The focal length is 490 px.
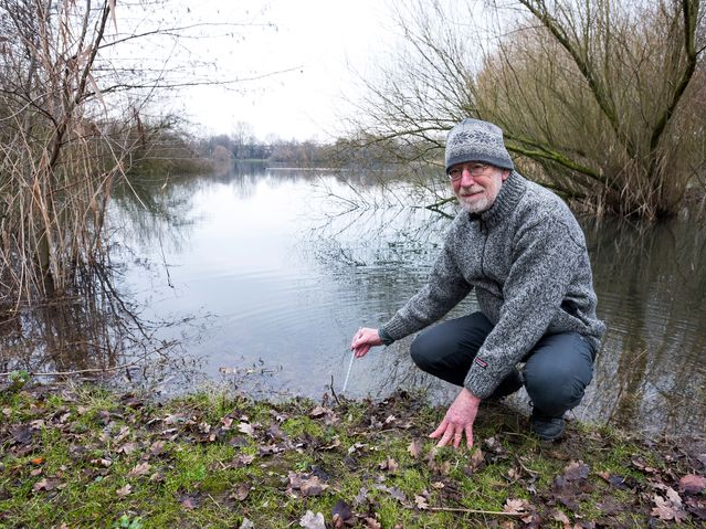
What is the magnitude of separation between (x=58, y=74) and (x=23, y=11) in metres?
0.59

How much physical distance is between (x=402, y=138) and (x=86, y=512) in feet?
38.1

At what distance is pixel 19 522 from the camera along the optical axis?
2060mm

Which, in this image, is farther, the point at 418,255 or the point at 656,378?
the point at 418,255

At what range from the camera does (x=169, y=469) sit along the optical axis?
2444 millimetres

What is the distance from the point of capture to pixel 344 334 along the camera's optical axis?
5124 millimetres

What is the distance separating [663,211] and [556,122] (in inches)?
211

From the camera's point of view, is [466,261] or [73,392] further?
[73,392]

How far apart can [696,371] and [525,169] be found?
11858 millimetres

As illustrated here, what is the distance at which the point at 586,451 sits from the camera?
2.66 m

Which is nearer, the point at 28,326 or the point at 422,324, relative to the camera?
the point at 422,324

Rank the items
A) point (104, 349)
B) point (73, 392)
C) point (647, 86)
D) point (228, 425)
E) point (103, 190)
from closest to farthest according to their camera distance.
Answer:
1. point (228, 425)
2. point (73, 392)
3. point (104, 349)
4. point (103, 190)
5. point (647, 86)

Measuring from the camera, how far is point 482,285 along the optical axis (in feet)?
9.26

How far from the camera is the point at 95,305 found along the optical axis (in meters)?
6.17

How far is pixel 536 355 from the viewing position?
2.61 m

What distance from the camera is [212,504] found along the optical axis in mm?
2205

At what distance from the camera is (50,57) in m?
4.49

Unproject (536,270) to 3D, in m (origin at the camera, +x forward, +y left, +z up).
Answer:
(2.41, -0.92, -0.03)

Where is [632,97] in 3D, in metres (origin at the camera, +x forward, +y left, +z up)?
(11.63, -6.77, 4.04)

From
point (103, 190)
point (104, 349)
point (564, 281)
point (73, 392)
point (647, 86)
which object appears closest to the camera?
point (564, 281)

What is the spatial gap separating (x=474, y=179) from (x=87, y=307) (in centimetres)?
533

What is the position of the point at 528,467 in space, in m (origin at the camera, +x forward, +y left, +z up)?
(2.48, -0.90, -1.04)

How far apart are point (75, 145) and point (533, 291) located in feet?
19.2
